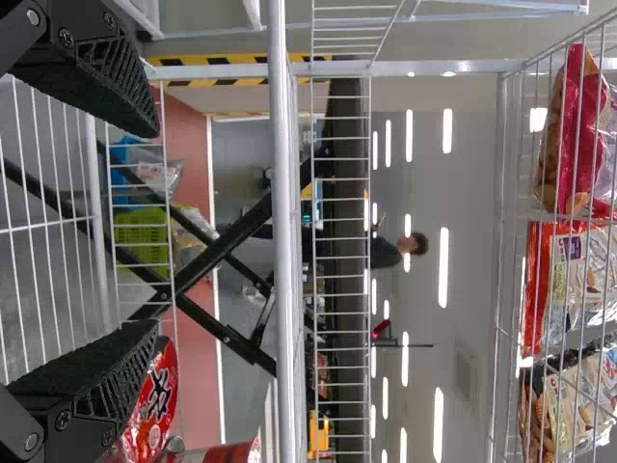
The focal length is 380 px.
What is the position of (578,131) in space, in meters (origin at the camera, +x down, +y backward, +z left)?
(-0.084, -0.329, -0.238)

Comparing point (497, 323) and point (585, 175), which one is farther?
point (497, 323)

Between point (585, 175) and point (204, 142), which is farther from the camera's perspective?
point (204, 142)

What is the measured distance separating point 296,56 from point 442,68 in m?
1.08

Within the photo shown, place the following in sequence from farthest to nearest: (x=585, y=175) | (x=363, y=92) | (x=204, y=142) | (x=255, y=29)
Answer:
(x=204, y=142), (x=255, y=29), (x=363, y=92), (x=585, y=175)

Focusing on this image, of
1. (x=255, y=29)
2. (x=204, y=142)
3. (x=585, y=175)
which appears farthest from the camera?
(x=204, y=142)

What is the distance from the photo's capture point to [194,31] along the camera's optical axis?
145.0 centimetres

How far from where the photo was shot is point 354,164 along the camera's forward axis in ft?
1.57

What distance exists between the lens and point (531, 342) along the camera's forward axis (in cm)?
42.3

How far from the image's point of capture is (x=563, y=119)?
35.0cm

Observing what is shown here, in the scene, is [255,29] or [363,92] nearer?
[363,92]

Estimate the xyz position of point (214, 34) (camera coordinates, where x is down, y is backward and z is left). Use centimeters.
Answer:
(-73.8, -143.3, 35.6)

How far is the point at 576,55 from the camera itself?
34.0cm

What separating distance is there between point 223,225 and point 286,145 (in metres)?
2.49

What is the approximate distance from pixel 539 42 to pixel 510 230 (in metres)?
1.30

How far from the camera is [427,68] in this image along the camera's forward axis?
47.5 cm

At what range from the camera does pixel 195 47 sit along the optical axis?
146.2 centimetres

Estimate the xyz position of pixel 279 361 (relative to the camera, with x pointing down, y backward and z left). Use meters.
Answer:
(0.090, -0.254, 0.019)

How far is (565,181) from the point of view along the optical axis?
36.0 cm

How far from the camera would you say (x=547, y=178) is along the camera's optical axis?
0.38m

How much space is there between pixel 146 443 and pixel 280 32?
1.376ft

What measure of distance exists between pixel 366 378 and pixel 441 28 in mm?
1388

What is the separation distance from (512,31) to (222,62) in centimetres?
111.1
